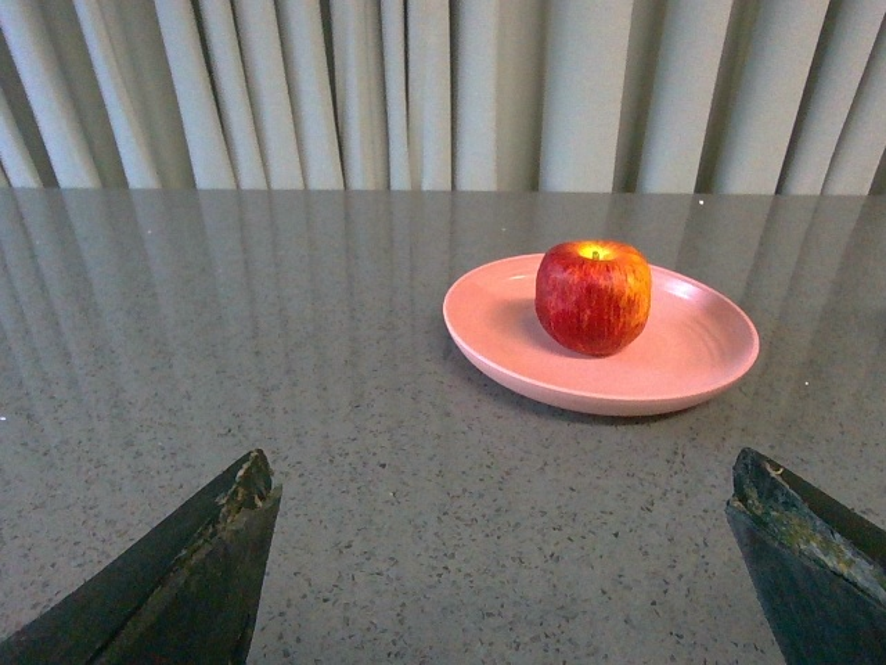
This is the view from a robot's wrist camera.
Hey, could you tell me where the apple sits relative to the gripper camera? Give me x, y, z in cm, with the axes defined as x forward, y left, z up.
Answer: [31.5, -8.5, 3.3]
